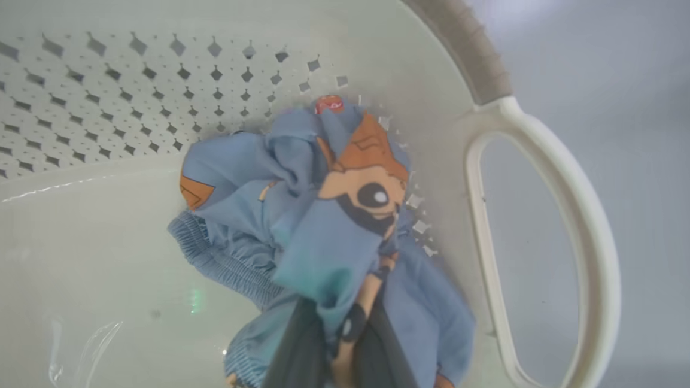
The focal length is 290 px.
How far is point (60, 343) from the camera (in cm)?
18.4
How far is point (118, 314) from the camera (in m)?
0.197
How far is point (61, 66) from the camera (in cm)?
10.5
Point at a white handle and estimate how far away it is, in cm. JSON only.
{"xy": [501, 119], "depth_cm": 9.5}
